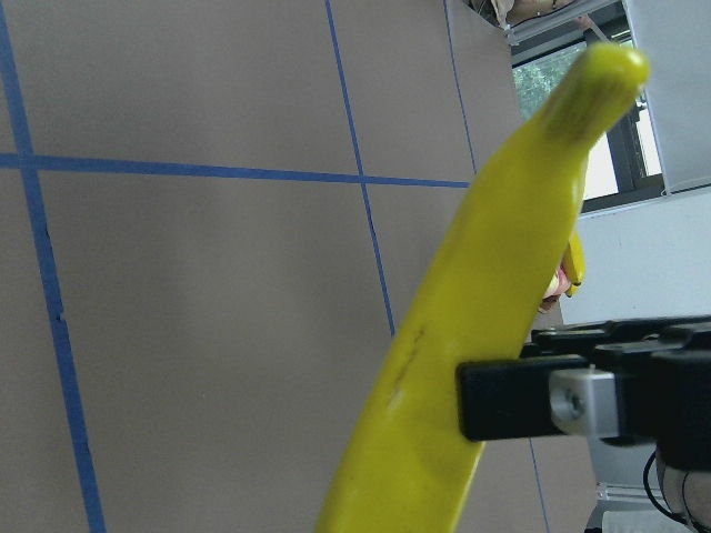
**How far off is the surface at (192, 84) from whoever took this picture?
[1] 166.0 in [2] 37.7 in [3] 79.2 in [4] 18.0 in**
4

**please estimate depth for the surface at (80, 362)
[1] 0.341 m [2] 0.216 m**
1

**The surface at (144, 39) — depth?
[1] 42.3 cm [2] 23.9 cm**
1

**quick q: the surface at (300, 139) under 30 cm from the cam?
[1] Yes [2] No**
2

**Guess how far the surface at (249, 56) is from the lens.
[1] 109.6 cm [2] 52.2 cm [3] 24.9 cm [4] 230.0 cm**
2

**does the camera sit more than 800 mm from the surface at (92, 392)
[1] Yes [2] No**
2

